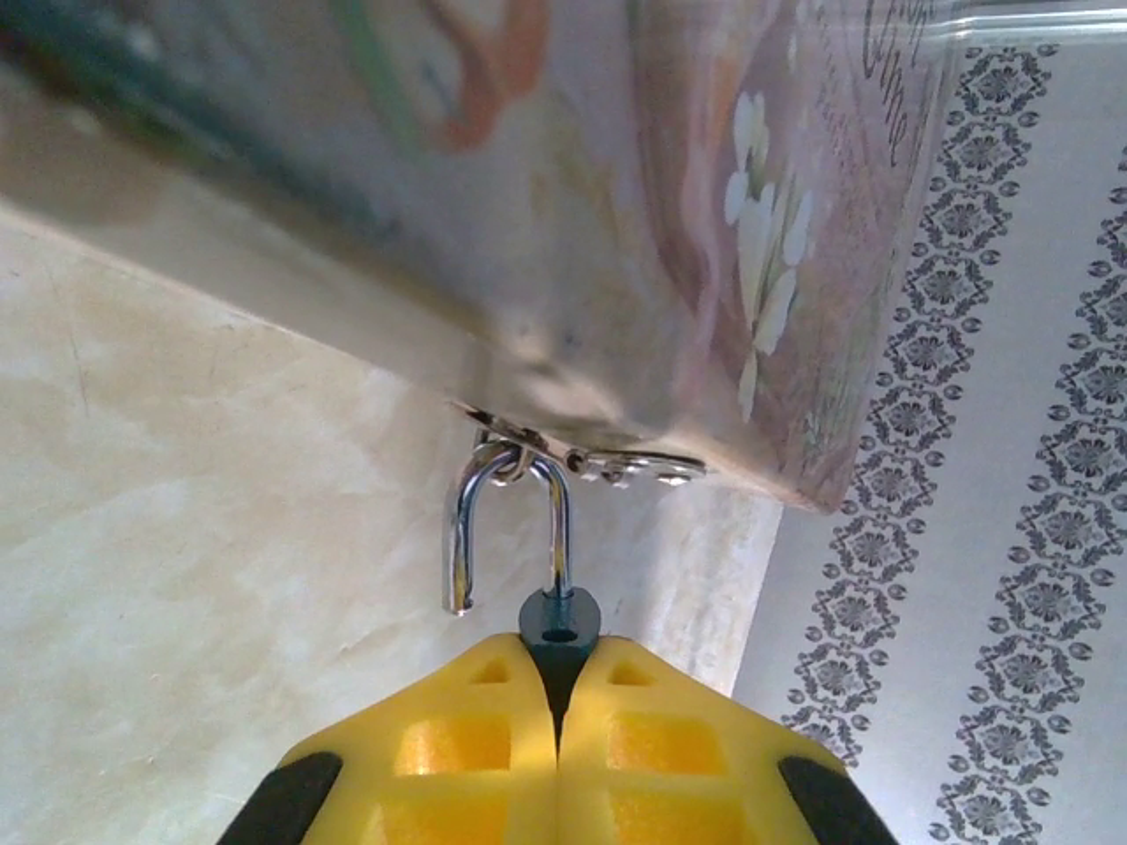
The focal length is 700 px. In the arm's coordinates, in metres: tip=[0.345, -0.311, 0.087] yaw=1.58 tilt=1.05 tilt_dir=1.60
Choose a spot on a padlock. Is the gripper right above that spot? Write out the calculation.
Padlock: at (560, 617)
Spot straight below the gripper: (229, 535)
Error right in the picture ~ 0.002 m
Error up in the picture ~ 0.009 m (as if seen from straight overhead; perspective puts the point's pixel below the landing spot)
Picture right, in the arm's axes = (cos(yaw), sin(yaw)) = (cos(1.58), sin(1.58)) = (-0.009, 1.000)
Picture up, in the arm's axes = (-sin(yaw), cos(yaw)) = (-1.000, -0.009)
Move = error right * picture right + error up * picture up = 0.002 * (-0.009, 1.000) + 0.009 * (-1.000, -0.009) = (-0.009, 0.002) m
Goal = tip + move = (0.345, -0.311) + (-0.009, 0.002) = (0.336, -0.309) m
Distance to move = sqrt((-0.009)**2 + 0.002**2) = 0.009 m
Lined up (within 0.02 m)? 0.009 < 0.02, so yes
